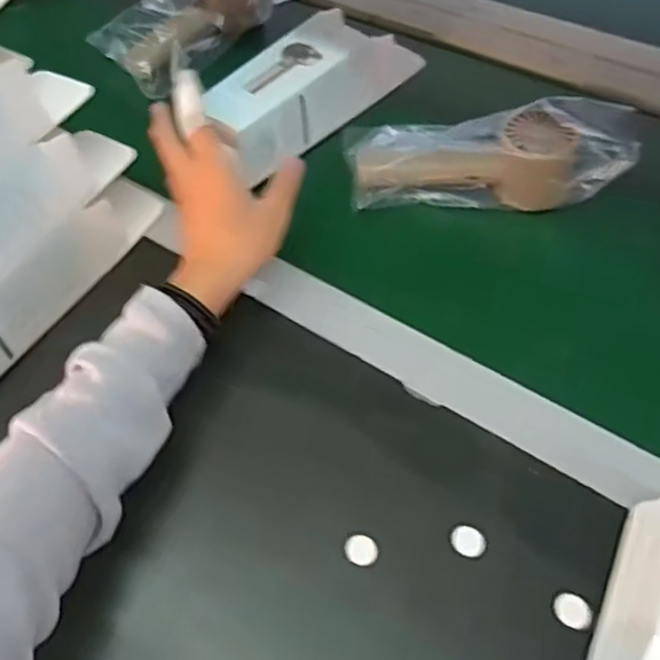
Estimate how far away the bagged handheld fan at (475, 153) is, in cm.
53.0
